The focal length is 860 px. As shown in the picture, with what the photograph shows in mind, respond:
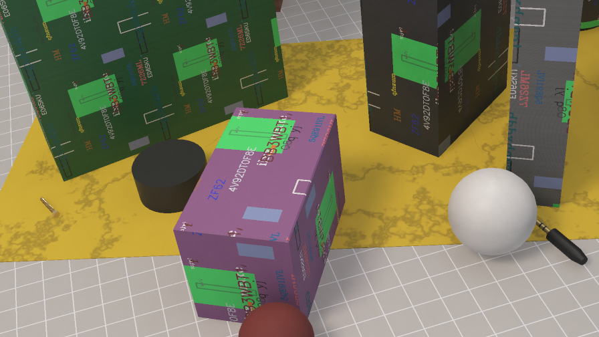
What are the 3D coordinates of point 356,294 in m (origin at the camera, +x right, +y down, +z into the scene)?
(0.035, 0.077, 0.524)

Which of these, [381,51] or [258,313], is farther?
[381,51]

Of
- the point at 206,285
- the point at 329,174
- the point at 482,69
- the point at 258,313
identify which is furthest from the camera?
the point at 482,69

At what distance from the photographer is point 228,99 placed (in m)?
0.664

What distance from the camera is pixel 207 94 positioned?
2.139 ft

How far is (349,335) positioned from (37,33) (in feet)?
0.925

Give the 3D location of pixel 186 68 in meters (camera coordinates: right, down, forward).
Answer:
(-0.083, -0.074, 0.631)

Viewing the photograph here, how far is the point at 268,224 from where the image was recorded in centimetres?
46.8

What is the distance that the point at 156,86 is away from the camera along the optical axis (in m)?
0.628

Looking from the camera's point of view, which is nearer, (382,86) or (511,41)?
(382,86)

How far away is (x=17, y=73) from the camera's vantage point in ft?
2.510

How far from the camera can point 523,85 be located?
0.506 m

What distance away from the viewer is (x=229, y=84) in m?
0.656

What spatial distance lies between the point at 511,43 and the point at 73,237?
0.384 m

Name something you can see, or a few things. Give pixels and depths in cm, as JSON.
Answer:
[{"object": "plug", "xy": [563, 244], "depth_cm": 52.4}, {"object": "bolt", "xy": [50, 208], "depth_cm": 61.2}, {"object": "cap", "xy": [168, 174], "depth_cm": 59.3}, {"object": "box", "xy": [263, 213], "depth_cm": 47.5}]

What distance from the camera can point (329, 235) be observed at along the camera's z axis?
55.0 cm

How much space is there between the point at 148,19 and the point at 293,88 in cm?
14.9

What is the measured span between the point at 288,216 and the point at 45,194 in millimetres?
240
